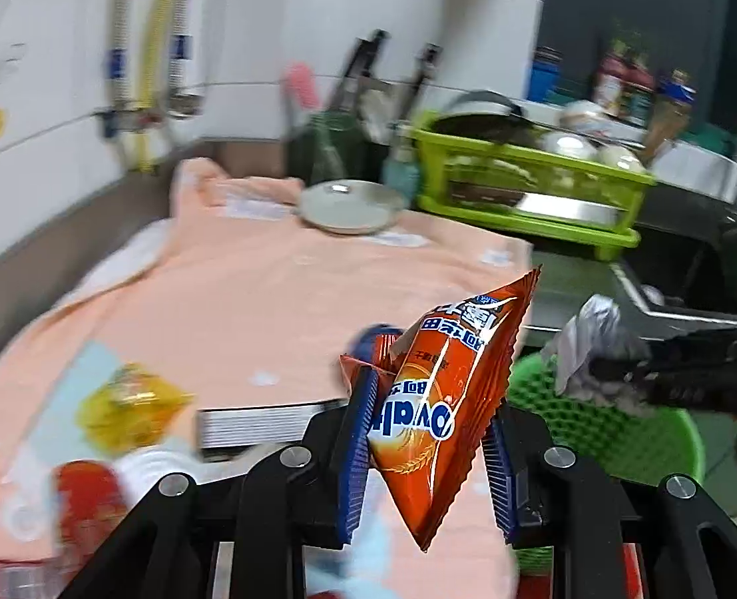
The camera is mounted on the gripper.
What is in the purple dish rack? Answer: The dish rack is green, not purple.
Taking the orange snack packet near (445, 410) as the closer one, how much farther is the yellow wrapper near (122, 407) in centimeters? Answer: 17.2 cm
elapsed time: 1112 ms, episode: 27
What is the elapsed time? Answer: 1112 ms
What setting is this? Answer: A kitchen counter
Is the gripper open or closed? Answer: Closed on an item
